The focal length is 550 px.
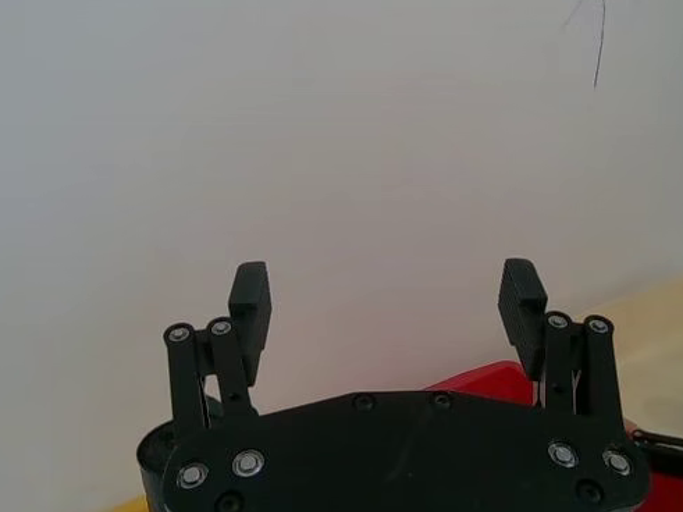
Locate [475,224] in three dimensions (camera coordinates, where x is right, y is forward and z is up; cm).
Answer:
(13.7, 55.5, 3.2)

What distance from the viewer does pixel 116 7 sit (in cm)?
37.9

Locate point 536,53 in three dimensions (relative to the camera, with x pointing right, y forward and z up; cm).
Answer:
(19.7, 53.3, 20.5)

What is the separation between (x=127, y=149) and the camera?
0.406 meters

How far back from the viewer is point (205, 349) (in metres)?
0.154

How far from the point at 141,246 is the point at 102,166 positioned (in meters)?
0.066

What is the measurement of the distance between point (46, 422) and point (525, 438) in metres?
0.430

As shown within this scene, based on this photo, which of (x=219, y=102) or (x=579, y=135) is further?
(x=579, y=135)

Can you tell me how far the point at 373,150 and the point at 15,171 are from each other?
27.2 cm

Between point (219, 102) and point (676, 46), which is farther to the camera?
point (676, 46)

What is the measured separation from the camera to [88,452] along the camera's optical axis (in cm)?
45.5

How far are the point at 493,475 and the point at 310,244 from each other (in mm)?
394

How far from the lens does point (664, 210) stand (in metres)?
0.678

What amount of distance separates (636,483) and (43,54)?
41.0cm

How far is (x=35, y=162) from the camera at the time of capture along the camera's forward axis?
386 millimetres

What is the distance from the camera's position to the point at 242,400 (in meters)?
0.139

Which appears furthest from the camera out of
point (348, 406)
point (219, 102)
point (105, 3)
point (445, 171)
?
point (445, 171)

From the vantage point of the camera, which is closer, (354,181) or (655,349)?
(354,181)

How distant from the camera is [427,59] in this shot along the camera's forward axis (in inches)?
19.12

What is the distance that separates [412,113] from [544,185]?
189mm

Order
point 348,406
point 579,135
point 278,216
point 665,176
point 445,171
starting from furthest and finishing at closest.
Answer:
point 665,176
point 579,135
point 445,171
point 278,216
point 348,406

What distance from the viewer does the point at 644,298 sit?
0.593 meters

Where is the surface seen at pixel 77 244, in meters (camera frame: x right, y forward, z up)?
(-0.191, 0.410, 0.009)
